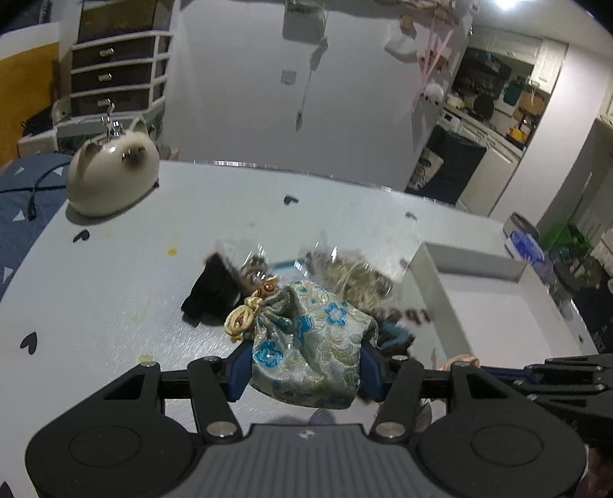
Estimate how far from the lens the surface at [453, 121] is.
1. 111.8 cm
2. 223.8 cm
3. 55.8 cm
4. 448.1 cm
2
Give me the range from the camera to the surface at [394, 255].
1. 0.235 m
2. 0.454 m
2
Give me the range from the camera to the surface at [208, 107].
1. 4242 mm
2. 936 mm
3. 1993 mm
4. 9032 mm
2
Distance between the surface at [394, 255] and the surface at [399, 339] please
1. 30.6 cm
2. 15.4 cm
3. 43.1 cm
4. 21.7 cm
4
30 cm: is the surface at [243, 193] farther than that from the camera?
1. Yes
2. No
1
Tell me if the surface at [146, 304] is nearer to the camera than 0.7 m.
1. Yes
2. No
1
